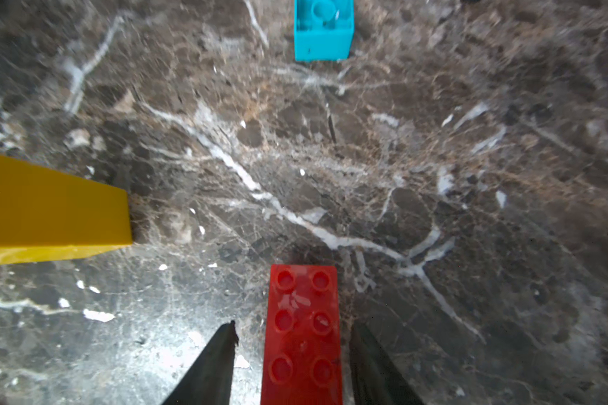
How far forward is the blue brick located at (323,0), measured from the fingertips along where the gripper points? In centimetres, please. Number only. 10.0
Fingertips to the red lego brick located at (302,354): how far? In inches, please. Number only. 0.4
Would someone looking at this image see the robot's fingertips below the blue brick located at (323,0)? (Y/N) Y
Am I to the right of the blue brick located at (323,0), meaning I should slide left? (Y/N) N
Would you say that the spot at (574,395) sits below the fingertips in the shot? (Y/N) Y
